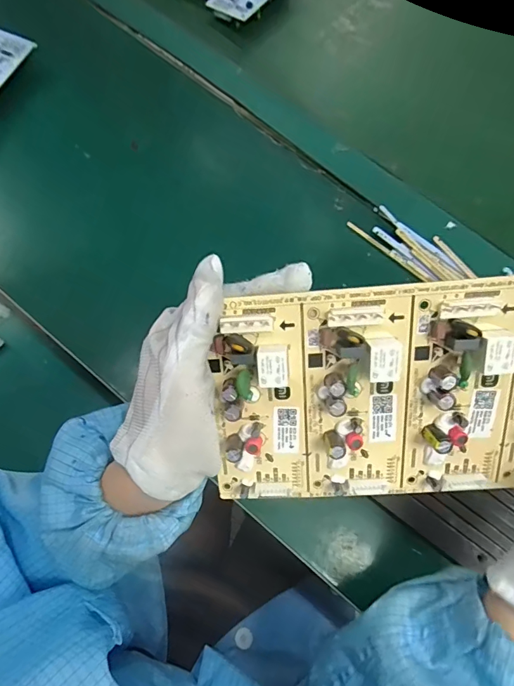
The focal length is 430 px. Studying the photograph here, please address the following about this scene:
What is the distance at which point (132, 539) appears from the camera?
0.751 feet

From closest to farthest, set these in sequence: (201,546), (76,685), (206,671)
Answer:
(76,685) → (206,671) → (201,546)

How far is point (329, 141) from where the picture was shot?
474mm

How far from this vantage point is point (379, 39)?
0.542 meters

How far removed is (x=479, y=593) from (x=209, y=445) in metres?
0.180

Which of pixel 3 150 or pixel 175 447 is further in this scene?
pixel 3 150

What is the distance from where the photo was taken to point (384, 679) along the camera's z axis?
229mm

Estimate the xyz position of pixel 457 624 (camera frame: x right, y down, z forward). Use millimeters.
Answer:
(117, 165, 229)

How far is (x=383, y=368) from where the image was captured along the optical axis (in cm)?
21.8

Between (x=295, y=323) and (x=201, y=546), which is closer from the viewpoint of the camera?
(x=295, y=323)

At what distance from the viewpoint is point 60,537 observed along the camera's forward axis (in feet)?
0.739

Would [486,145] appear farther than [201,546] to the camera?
No

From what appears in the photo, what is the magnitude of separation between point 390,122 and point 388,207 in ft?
0.357

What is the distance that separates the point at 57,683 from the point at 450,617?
21.5 centimetres

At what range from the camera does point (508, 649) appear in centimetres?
20.5

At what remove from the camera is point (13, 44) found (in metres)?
0.485

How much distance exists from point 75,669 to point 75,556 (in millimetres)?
58

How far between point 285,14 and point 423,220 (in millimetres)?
308

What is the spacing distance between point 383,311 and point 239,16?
446 mm

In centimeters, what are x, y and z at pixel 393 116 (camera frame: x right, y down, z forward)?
(14.0, -22.6, 49.0)

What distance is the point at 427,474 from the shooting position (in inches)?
9.80

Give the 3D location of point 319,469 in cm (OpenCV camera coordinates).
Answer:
(3.7, 7.9, 25.0)

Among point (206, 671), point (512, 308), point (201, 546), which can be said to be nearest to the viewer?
point (512, 308)
